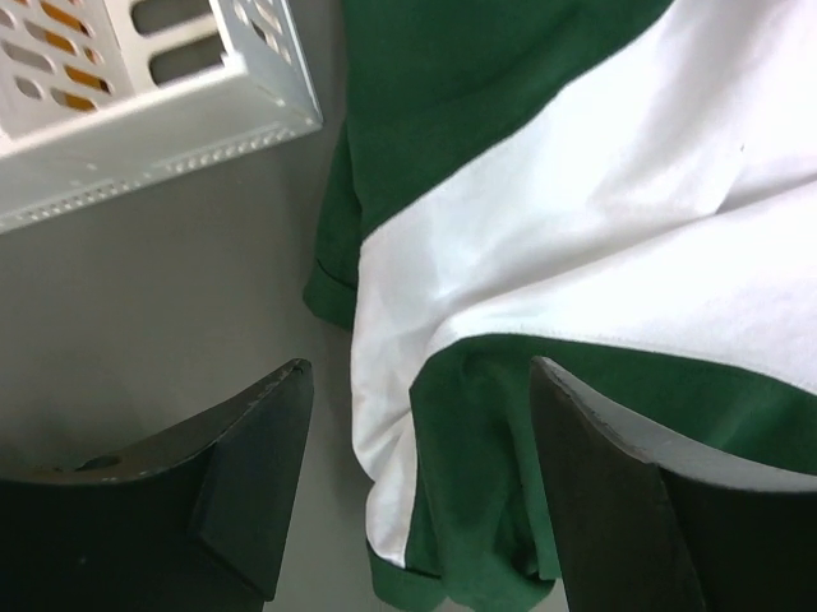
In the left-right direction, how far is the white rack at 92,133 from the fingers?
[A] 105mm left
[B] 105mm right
[A] 105mm left
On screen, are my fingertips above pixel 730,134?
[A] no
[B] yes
[A] no
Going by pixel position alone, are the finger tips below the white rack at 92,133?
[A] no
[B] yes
[B] yes
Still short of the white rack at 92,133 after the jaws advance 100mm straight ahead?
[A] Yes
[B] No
[B] No
